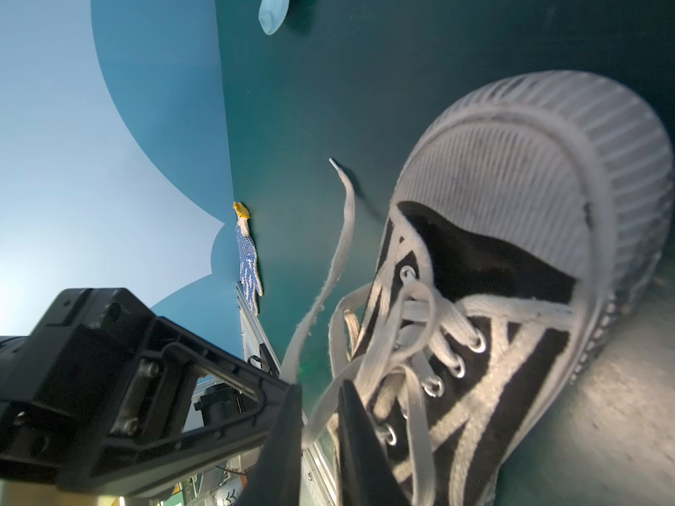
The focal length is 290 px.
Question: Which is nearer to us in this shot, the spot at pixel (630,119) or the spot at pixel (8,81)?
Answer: spot at pixel (630,119)

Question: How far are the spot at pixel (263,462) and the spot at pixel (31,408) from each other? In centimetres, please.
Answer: 10

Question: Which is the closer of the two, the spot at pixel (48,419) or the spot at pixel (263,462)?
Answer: spot at pixel (263,462)

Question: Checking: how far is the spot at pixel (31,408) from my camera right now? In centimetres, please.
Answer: 10

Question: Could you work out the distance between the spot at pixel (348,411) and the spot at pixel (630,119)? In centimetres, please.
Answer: 11

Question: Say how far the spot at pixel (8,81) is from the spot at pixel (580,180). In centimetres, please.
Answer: 72

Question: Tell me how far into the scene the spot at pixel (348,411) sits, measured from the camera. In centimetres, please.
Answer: 8

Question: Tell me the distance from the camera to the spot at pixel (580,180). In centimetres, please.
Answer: 8

